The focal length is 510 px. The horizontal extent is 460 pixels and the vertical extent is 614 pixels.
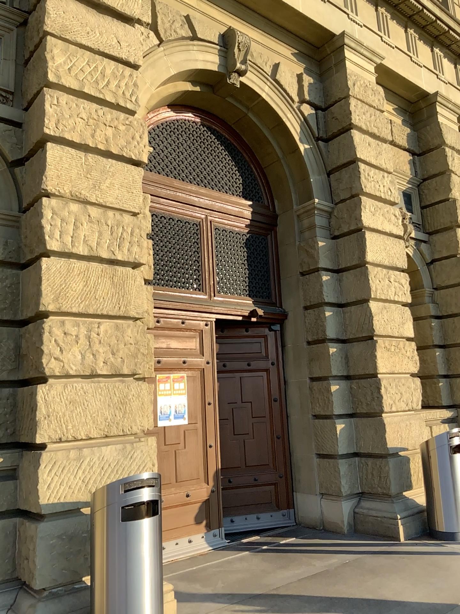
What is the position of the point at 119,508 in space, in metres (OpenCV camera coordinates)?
(-0.74, 1.40, 3.44)

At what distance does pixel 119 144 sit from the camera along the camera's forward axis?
480 cm

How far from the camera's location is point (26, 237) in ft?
15.2

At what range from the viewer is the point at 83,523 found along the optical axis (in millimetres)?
3908

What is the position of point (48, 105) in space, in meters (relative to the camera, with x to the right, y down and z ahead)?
(-1.55, -1.67, 4.36)

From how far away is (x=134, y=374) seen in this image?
14.6ft

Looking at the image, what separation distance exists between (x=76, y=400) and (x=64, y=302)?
2.61 feet

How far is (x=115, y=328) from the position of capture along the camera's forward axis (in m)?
4.43

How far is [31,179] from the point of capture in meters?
4.69

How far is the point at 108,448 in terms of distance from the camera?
418cm

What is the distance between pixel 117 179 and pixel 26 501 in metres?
2.84

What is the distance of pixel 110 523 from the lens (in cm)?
343

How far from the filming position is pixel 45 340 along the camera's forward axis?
4.02m

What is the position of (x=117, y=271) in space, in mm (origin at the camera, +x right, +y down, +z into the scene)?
(-992, -261, 4531)
